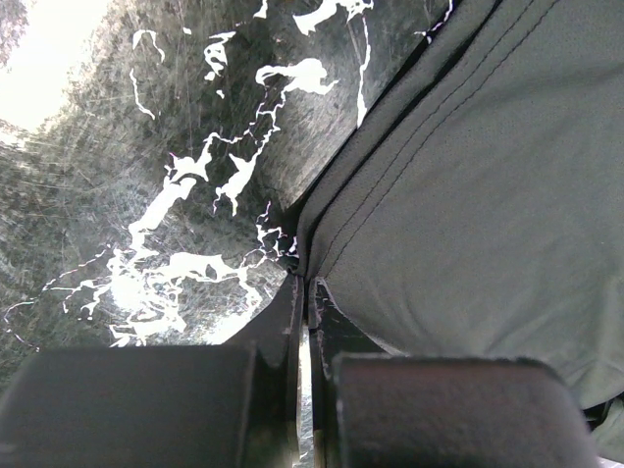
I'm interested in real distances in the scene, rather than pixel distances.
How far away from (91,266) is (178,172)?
1.91 inches

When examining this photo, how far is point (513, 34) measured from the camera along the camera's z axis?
0.124 metres

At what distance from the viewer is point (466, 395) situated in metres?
0.031

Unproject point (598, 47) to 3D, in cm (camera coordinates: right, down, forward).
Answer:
(10.0, -6.5, 13.3)

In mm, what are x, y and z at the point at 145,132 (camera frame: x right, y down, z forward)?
(-49, -30, 113)

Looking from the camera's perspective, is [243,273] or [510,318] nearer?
[243,273]

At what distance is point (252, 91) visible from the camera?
4.46 inches

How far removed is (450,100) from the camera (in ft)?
0.435

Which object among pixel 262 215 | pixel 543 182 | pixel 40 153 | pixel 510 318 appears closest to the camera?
pixel 40 153

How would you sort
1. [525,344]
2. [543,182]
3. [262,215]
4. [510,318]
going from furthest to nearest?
[525,344]
[510,318]
[543,182]
[262,215]

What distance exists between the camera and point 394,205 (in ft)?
0.501

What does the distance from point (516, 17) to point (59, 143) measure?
145 mm

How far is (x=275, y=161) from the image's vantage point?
0.128 metres

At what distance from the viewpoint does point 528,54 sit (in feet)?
0.425

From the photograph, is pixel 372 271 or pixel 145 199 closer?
pixel 145 199

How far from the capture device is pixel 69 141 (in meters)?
0.109

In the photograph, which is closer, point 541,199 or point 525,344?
point 541,199

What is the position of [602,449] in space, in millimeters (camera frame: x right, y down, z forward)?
(293, 217, 379)

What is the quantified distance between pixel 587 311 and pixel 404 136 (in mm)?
196

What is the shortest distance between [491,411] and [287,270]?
0.129 meters

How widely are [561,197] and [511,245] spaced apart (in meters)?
0.031

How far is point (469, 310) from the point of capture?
8.20 inches
